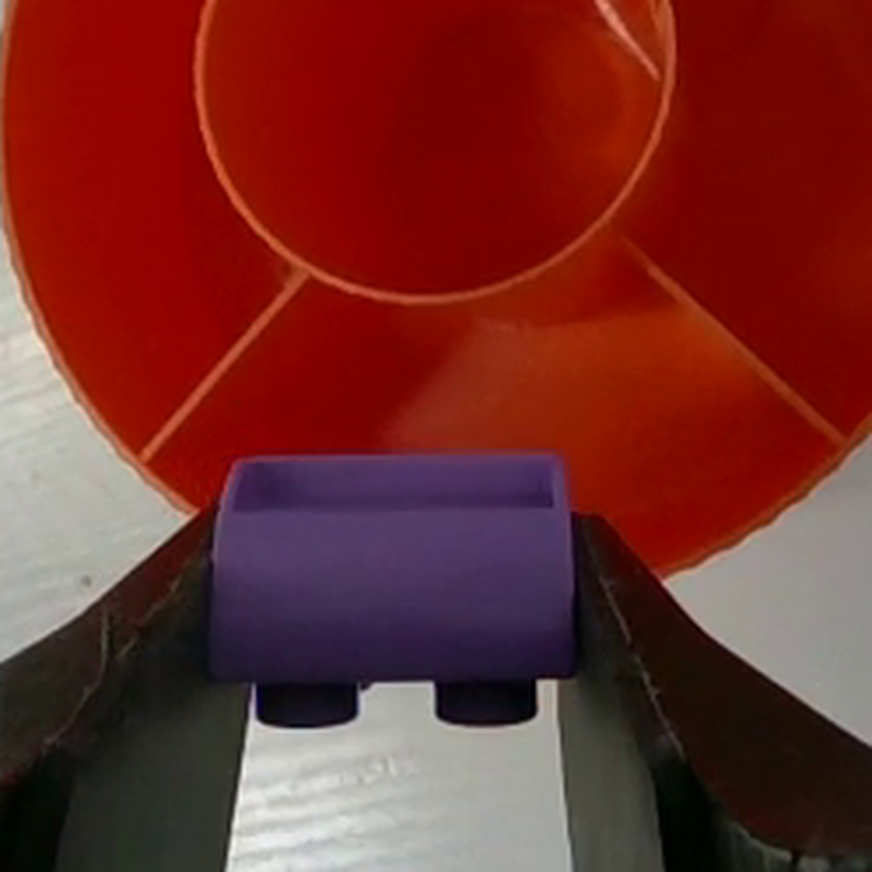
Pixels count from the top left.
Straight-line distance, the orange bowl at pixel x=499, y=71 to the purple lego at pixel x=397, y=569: 16.0cm.
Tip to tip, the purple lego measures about 3.2cm.
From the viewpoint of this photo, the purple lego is 12.2cm away.
